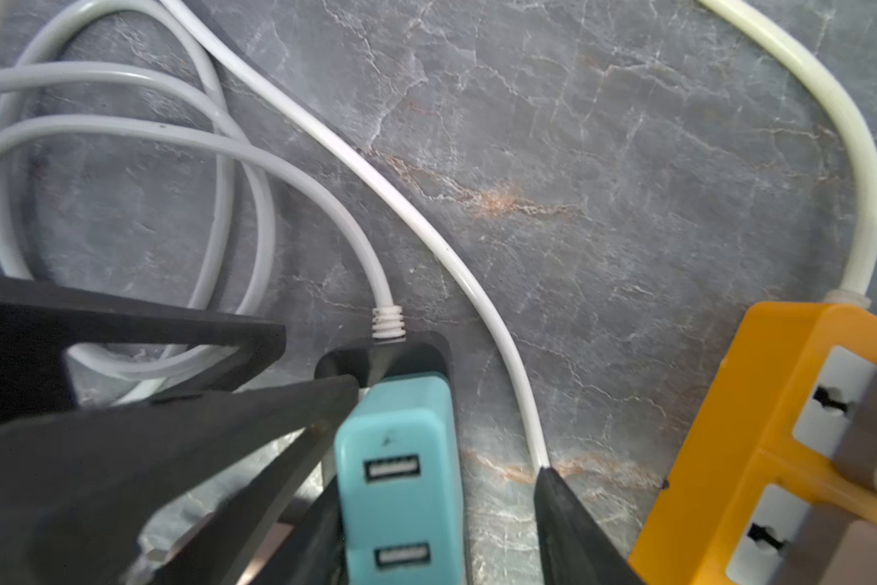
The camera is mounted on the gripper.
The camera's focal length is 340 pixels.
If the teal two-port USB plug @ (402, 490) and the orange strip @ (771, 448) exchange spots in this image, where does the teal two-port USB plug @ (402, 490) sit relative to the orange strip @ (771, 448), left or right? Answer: right
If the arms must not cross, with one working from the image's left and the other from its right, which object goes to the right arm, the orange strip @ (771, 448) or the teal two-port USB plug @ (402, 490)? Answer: the orange strip
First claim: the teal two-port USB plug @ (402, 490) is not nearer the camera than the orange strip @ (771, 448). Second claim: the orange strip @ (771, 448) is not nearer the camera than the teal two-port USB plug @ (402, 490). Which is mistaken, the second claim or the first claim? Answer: the first claim
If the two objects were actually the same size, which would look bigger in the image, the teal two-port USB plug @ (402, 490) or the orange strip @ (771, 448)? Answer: the teal two-port USB plug
